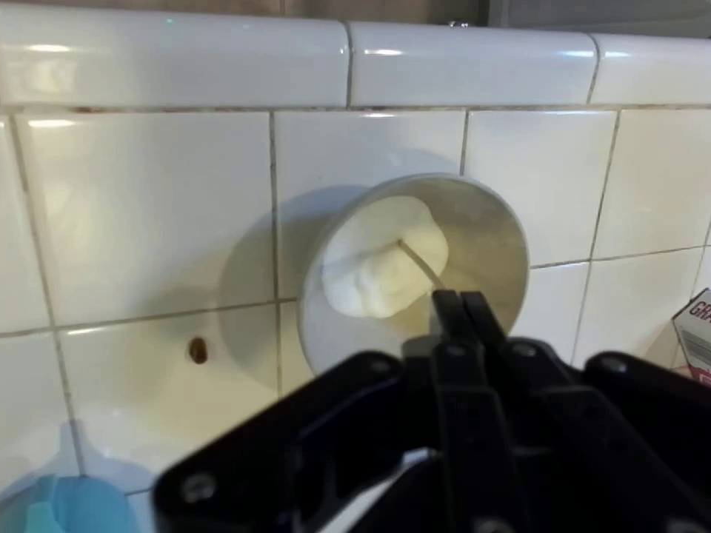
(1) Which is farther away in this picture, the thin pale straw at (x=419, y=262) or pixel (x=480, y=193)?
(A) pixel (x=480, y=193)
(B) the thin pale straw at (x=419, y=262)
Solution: B
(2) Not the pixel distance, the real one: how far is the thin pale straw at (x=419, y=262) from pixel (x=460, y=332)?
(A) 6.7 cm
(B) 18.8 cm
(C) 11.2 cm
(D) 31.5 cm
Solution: B
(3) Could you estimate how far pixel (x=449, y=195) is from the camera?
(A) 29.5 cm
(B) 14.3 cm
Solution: A
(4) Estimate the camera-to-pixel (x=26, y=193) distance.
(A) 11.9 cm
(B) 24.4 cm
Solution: B
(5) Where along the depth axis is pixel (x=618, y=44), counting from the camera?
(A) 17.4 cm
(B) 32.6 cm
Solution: B
